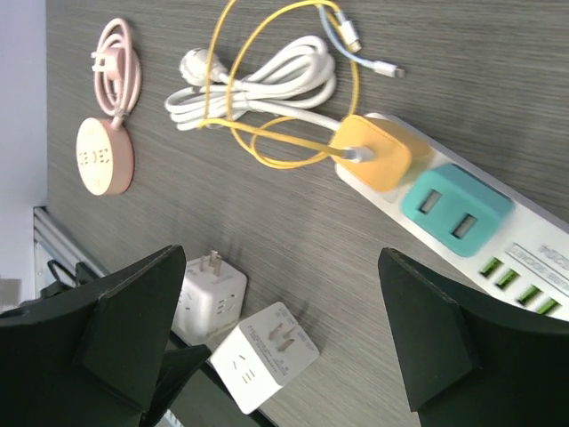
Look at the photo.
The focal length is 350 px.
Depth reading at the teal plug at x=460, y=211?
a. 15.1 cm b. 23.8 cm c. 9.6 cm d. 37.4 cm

a

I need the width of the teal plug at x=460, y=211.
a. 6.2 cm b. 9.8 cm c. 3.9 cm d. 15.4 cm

c

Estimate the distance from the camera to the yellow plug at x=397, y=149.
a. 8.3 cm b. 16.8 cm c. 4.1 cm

b

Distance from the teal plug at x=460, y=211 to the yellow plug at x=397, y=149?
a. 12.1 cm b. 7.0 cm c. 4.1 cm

c

